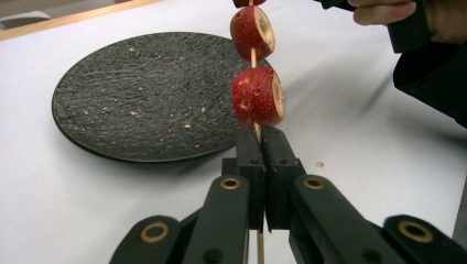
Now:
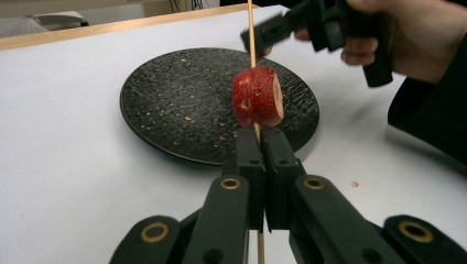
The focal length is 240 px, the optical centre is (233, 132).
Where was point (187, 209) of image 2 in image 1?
[130, 215]
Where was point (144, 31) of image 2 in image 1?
[94, 22]
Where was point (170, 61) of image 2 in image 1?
[115, 52]
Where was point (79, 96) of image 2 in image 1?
[14, 101]
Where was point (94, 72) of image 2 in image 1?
[33, 73]
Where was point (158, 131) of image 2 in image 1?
[95, 131]
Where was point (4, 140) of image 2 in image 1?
out of view
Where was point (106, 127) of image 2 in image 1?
[43, 133]
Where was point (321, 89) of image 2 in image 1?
[286, 65]
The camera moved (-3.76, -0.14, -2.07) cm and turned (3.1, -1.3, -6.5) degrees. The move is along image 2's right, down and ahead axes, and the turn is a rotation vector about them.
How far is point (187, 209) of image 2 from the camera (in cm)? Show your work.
Same point in image 1: (130, 215)
Lens distortion: small
Without the rotation = (130, 215) rotated by (-3.1, 1.3, 6.5) degrees = (125, 217)
Shift in x = 125 - 187 = -62 px
Pixels from centre = 125 - 233 = -108 px
Depth = (focal length * move right - pixels from centre * move ahead) / shift = (240 * (-3.76) - (-108) * (-2.07)) / (-62) = (-902.4 - 223.56) / (-62) = -1125.96 / (-62) = 18.2 cm
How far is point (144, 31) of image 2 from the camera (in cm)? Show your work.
Same point in image 1: (94, 22)
Lens distortion: small
Without the rotation = (94, 22) rotated by (-3.1, 1.3, 6.5) degrees = (116, 24)
Shift in x = 116 - 144 = -28 px
Pixels from centre = 116 - 233 = -117 px
Depth = (focal length * move right - pixels from centre * move ahead) / shift = (240 * (-3.76) - (-117) * (-2.07)) / (-28) = (-902.4 - 242.19) / (-28) = -1144.59 / (-28) = 40.9 cm
